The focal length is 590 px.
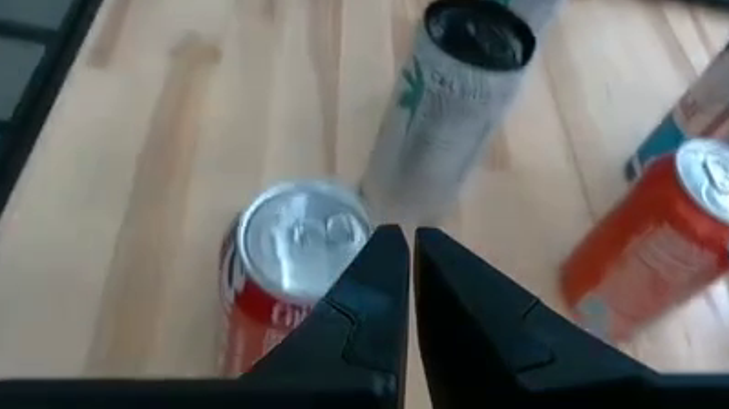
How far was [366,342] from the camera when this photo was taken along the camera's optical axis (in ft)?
0.21

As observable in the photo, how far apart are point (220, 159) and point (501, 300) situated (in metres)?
0.33

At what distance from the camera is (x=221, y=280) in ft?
0.73

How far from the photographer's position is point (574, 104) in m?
0.50

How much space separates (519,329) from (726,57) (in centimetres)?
37.9

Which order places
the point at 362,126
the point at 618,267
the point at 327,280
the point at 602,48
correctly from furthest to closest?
the point at 602,48
the point at 362,126
the point at 618,267
the point at 327,280

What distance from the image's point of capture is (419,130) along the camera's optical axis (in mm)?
287

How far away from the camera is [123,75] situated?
1.334 feet

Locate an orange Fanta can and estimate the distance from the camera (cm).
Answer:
(665, 243), 29.7 cm

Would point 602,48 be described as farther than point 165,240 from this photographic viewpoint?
Yes

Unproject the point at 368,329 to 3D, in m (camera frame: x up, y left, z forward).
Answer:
(-0.014, 0.000, 0.068)

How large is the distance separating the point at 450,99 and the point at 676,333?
9.34 inches

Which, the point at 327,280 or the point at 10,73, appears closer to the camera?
the point at 327,280

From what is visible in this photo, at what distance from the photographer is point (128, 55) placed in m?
0.42

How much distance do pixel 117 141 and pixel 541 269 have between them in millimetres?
284

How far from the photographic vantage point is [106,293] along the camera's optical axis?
317 mm

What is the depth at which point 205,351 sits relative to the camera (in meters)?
0.31

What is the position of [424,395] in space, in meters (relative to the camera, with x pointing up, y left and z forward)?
(-0.101, -0.032, 0.325)
